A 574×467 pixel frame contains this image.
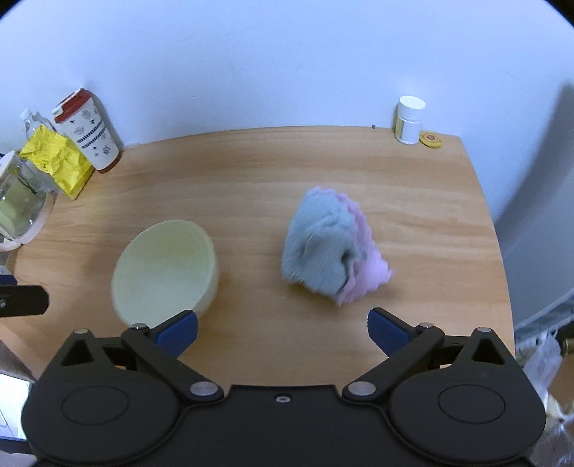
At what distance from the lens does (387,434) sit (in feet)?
0.137

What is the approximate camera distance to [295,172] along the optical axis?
0.365 meters

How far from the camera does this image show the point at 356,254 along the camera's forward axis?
0.235 metres

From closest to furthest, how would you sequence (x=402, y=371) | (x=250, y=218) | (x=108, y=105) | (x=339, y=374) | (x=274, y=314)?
(x=402, y=371)
(x=339, y=374)
(x=274, y=314)
(x=250, y=218)
(x=108, y=105)

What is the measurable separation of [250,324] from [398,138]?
0.340 m

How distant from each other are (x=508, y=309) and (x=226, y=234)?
357 mm

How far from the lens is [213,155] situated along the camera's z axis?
16.32 inches

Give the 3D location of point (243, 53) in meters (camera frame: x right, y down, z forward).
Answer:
(-0.067, -0.281, 0.311)

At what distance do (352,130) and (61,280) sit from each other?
0.558 m

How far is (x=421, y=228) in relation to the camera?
293mm

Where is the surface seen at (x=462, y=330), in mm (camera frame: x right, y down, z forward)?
(182, 86, 228)

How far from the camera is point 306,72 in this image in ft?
1.081

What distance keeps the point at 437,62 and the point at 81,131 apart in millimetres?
614

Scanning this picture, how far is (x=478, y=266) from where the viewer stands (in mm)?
257

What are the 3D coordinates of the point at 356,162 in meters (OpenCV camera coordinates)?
(0.096, -0.120, 0.358)

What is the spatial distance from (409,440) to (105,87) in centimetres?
59.9

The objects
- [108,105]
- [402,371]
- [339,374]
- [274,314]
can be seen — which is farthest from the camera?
[108,105]

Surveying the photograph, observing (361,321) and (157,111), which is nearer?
(361,321)

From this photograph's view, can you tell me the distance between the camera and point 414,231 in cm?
29.3

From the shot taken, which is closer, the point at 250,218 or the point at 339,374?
the point at 339,374

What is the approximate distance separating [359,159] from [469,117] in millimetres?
212

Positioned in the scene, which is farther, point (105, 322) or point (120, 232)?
point (120, 232)

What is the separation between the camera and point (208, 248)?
240mm
